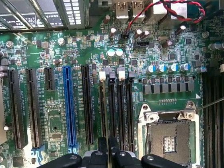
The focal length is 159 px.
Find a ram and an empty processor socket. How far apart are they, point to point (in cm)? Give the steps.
Ram: pixel (104, 117), depth ≈ 18.5 cm
Empty processor socket: pixel (169, 139), depth ≈ 19.2 cm
Gap in the image plane ≈ 8.4 cm
Depth gap = 19.2 − 18.5 = 0.7 cm
Straight-line distance = √(gap in the image plane² + depth gap²) = √(8.4² + 0.7²) = 8.4 cm
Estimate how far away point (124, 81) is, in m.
0.184
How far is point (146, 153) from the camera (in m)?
0.191
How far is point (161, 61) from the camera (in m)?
0.188
